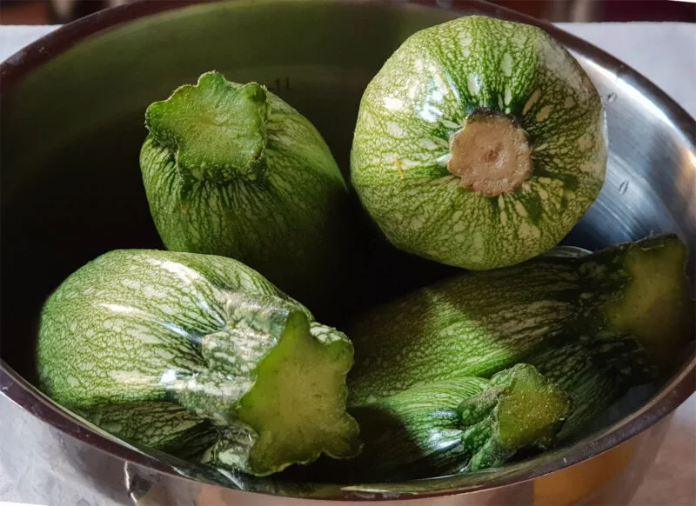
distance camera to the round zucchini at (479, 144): 281 mm
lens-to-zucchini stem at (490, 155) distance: 280 mm
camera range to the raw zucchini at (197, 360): 277 mm
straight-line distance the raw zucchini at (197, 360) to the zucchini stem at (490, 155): 86 mm
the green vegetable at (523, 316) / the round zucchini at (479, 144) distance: 61 mm
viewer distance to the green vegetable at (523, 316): 321 mm
